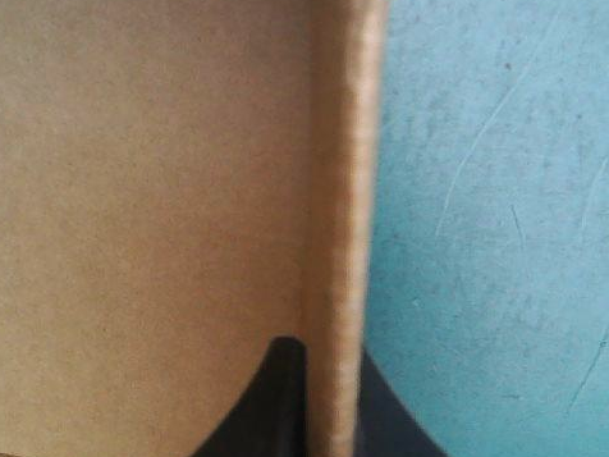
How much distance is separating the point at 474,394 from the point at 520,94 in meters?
0.112

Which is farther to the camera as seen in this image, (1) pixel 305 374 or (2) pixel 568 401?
(2) pixel 568 401

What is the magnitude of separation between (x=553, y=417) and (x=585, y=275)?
0.053 meters

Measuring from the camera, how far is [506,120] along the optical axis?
0.230 metres

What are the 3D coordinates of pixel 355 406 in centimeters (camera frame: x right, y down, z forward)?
(0.7, 2.6, 9.2)

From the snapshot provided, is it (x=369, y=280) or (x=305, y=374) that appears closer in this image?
(x=305, y=374)

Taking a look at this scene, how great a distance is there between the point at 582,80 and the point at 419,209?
2.93 inches

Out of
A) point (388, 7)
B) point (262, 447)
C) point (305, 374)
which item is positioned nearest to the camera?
point (262, 447)

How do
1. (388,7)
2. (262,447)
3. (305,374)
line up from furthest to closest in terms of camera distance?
(388,7), (305,374), (262,447)

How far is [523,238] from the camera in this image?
0.232 metres

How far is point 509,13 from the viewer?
22.9 centimetres

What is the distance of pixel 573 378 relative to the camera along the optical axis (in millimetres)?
233

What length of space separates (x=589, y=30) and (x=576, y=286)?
0.303 ft

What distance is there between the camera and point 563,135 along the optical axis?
0.229m

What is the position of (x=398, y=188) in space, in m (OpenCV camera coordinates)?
(0.035, -0.015, 0.234)

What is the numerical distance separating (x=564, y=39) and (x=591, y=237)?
7.2 centimetres

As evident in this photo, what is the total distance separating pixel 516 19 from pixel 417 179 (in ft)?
0.221

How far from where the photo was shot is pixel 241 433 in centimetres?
8.5

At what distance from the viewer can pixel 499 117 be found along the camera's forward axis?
0.231 m

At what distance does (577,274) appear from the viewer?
0.231 metres

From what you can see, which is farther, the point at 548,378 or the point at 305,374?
the point at 548,378

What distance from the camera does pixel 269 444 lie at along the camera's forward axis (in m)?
0.082

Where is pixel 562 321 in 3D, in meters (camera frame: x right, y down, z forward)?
(0.094, 0.034, 0.232)
